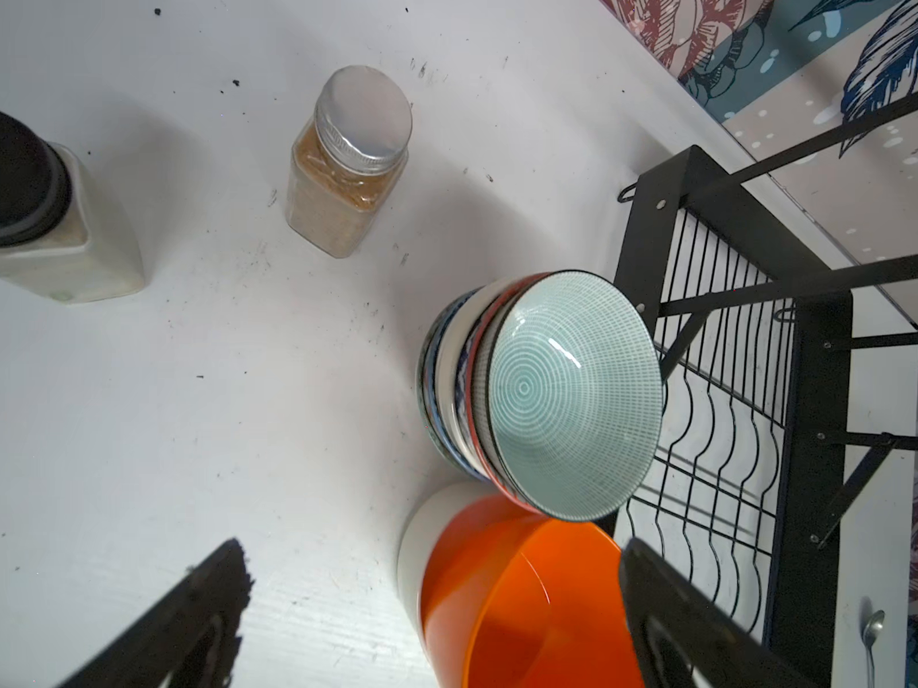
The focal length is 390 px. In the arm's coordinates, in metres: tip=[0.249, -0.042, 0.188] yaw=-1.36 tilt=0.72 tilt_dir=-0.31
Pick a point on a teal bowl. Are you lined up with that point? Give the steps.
Teal bowl: at (576, 378)
Spot straight below the gripper: (318, 455)
Error right in the image ≈ 0.138 m
Error up in the image ≈ 0.045 m
Image right, in the arm's axes = (cos(yaw), sin(yaw)) = (cos(-1.36), sin(-1.36)) = (0.209, -0.978)
Image up, in the arm's axes = (-sin(yaw), cos(yaw)) = (0.978, 0.209)
Move = error right * image right + error up * image up = 0.138 * (0.209, -0.978) + 0.045 * (0.978, 0.209) = (0.073, -0.126) m
Target = tip + move = (0.249, -0.042) + (0.073, -0.126) = (0.322, -0.168) m
Length of the move = sqrt(0.073^2 + (-0.126)^2) = 0.146 m
Lined up (within 0.02 m)? 0.146 >= 0.02, so no
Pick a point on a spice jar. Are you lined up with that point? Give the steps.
Spice jar: at (2, 190)
Spot straight below the gripper: (318, 455)
Error right in the image ≈ -0.122 m
Error up in the image ≈ 0.102 m
Image right, in the arm's axes = (cos(yaw), sin(yaw)) = (cos(-1.36), sin(-1.36)) = (0.209, -0.978)
Image up, in the arm's axes = (-sin(yaw), cos(yaw)) = (0.978, 0.209)
Move = error right * image right + error up * image up = -0.122 * (0.209, -0.978) + 0.102 * (0.978, 0.209) = (0.074, 0.141) m
Target = tip + move = (0.249, -0.042) + (0.074, 0.141) = (0.323, 0.099) m
Length of the move = sqrt(0.074^2 + 0.141^2) = 0.159 m
Lined up (within 0.02 m)? 0.159 >= 0.02, so no
